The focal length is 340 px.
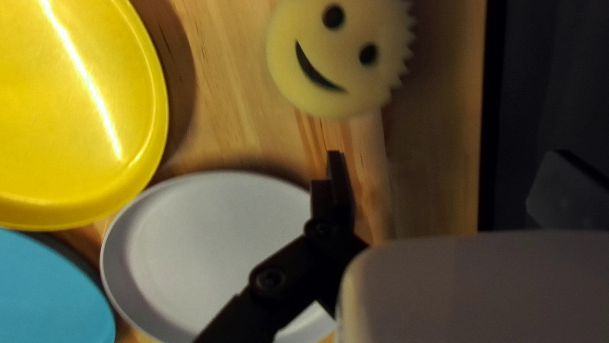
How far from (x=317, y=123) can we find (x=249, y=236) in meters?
0.133

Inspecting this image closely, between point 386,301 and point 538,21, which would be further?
point 538,21

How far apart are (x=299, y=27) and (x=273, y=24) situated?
1.7 cm

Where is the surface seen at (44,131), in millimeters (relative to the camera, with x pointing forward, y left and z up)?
(273, 209, 32)

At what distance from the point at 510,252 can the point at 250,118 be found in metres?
0.232

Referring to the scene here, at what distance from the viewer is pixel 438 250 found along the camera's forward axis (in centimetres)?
7.5

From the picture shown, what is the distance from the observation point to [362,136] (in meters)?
0.291

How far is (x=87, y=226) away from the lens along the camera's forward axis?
12.76 inches

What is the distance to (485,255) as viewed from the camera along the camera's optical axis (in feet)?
0.240

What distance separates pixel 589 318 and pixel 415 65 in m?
0.234

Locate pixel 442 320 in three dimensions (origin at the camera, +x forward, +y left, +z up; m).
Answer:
(0.062, -0.026, -0.027)

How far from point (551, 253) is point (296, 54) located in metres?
0.187

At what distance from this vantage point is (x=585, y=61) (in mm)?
268

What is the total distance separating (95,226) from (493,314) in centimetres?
35.2

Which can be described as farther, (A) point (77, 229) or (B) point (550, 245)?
(A) point (77, 229)

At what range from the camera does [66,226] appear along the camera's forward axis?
0.290m

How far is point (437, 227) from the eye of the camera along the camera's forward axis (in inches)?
13.48

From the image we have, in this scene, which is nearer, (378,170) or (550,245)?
(550,245)

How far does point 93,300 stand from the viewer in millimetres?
364

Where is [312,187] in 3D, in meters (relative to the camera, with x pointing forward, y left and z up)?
(0.131, -0.004, -0.007)

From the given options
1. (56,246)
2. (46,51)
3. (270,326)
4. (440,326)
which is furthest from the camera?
(56,246)

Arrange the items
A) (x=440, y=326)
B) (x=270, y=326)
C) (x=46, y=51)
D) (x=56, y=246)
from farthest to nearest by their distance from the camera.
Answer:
(x=56, y=246)
(x=46, y=51)
(x=270, y=326)
(x=440, y=326)

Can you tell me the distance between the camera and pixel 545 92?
0.917 ft
